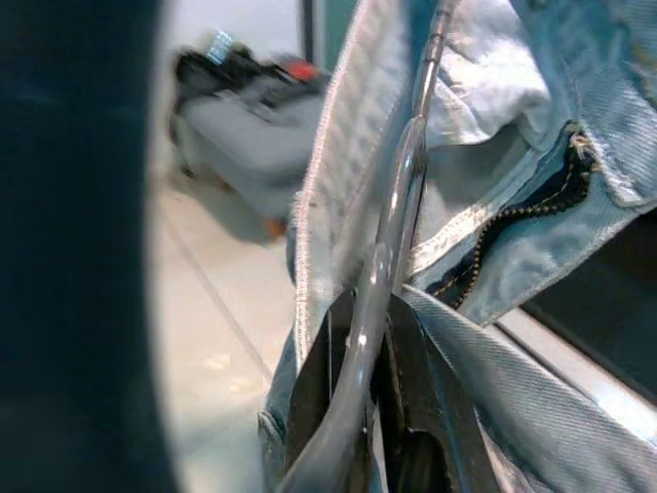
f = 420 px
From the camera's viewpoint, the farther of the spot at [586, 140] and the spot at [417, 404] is the spot at [586, 140].
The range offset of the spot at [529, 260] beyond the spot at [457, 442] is 63 millimeters.
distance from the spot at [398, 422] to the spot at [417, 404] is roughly 4 millimeters
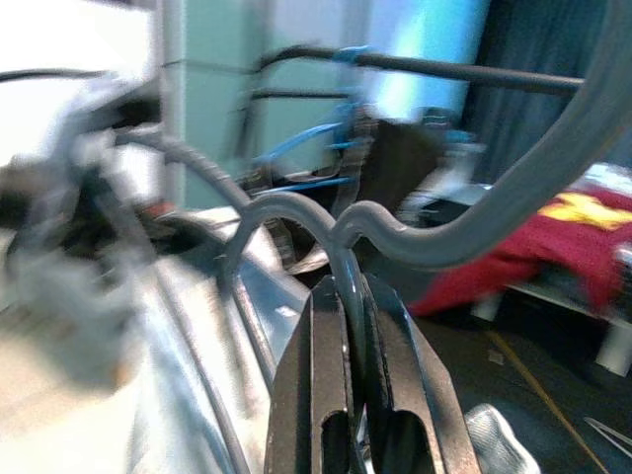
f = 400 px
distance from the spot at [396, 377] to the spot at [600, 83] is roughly 58 millimeters
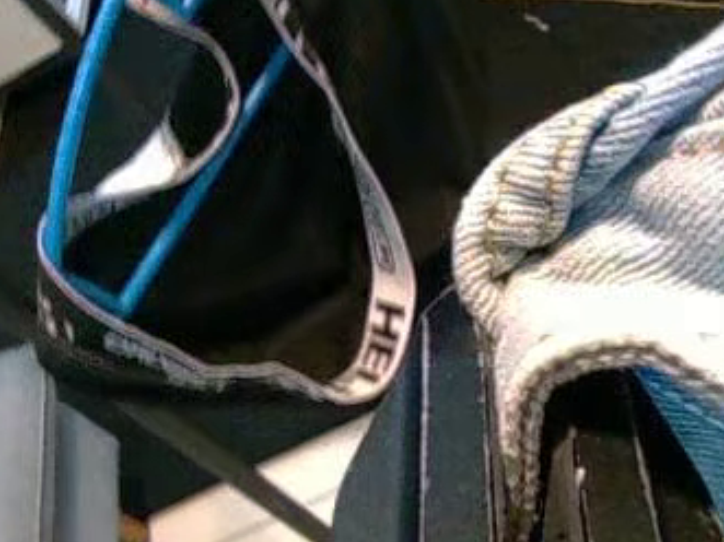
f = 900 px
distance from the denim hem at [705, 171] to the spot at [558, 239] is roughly 15 millimeters
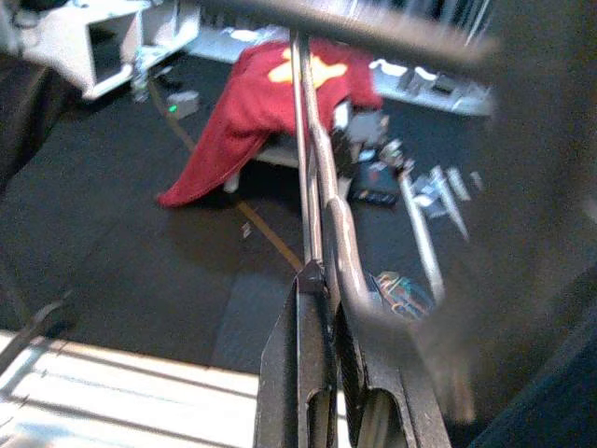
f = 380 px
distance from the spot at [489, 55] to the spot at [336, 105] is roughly 1126 millimeters
